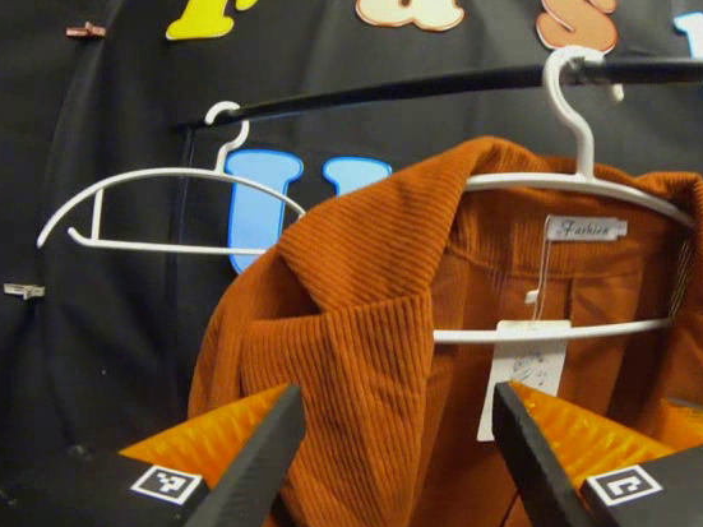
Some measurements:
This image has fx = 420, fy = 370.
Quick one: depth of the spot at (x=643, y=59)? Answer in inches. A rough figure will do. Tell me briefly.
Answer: About 6 in from the camera.
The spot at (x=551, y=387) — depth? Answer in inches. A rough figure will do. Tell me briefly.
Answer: About 9 in.
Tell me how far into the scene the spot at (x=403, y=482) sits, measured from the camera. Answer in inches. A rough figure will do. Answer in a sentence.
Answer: It's roughly 7 in from the lens.
